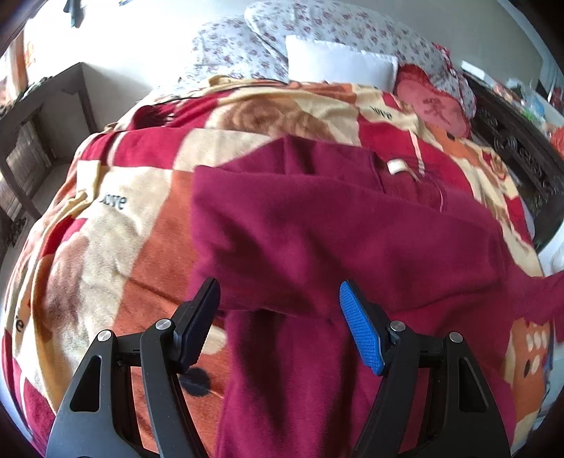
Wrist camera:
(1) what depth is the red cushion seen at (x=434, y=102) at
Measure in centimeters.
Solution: 56.3
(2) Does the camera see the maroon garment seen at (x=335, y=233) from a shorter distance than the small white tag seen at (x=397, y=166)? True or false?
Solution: True
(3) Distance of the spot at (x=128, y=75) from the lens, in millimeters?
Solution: 819
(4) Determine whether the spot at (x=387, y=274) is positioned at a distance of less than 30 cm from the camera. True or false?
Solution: True
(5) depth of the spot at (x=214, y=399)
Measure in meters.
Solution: 0.126
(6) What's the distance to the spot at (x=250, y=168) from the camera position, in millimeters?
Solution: 202
